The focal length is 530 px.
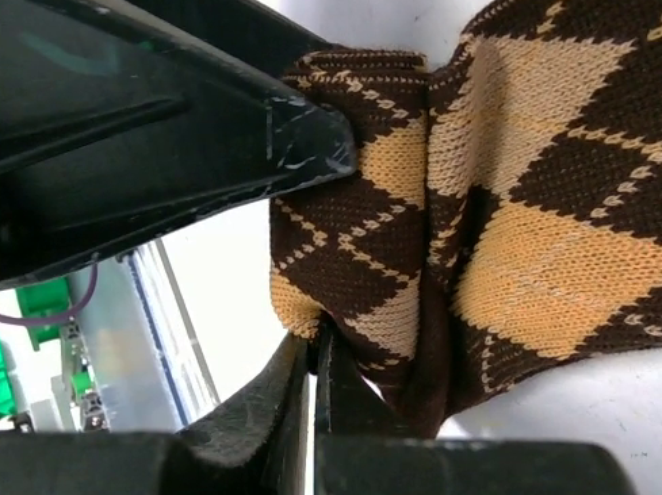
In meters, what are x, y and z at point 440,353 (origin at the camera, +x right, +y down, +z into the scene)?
(0.027, 0.026, 0.127)

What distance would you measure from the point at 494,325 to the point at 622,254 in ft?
0.107

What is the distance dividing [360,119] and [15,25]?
0.064 meters

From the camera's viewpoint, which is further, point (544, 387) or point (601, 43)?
point (544, 387)

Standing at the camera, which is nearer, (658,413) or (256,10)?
(658,413)

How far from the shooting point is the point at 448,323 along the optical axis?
130 millimetres

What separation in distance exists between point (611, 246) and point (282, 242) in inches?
2.78

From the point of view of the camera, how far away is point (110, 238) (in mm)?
111

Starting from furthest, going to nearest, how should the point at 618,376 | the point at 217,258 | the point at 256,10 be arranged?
1. the point at 217,258
2. the point at 256,10
3. the point at 618,376

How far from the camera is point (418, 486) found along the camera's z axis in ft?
0.102

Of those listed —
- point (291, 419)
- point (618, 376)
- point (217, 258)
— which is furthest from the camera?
point (217, 258)

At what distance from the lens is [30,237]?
0.379ft

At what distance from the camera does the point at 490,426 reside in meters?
0.138

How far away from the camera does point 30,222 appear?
0.115 metres

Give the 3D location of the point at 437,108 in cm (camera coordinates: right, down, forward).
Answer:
(2.2, -2.8, 10.8)

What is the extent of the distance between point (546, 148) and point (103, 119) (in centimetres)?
8.5

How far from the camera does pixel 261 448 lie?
67 millimetres

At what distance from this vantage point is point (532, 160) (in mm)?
104

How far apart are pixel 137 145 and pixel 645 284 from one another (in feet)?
0.318

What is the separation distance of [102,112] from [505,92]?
0.079 meters

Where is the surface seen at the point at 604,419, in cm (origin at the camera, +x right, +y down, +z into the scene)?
(5.8, 3.7, 11.0)

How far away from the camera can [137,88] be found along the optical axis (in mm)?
100
